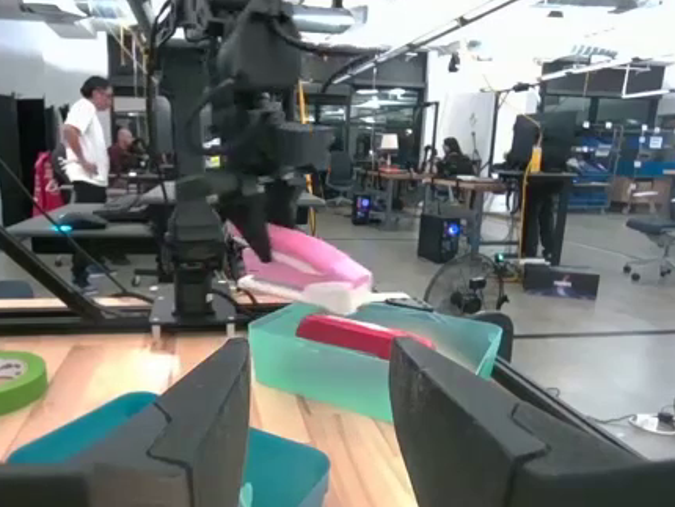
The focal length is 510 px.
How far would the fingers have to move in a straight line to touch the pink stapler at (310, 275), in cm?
40.3
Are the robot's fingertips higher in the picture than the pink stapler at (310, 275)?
no
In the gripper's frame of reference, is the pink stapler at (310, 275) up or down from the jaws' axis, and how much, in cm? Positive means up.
-12.8
